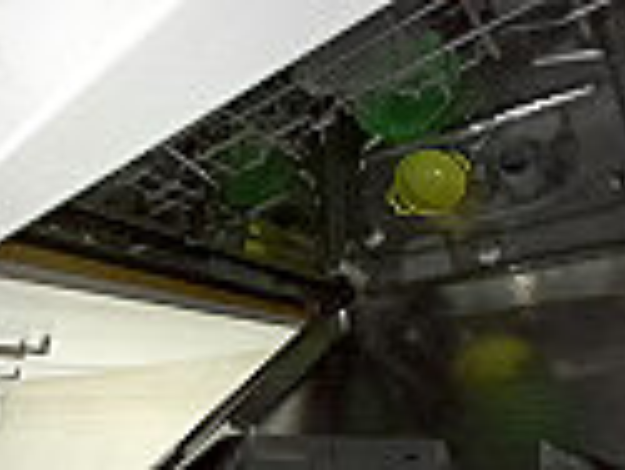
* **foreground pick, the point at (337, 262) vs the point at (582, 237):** point at (582, 237)
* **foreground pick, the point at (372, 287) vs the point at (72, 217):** point at (72, 217)
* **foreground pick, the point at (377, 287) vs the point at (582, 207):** point at (582, 207)
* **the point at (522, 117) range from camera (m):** 0.64
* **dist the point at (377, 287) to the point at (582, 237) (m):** 0.30
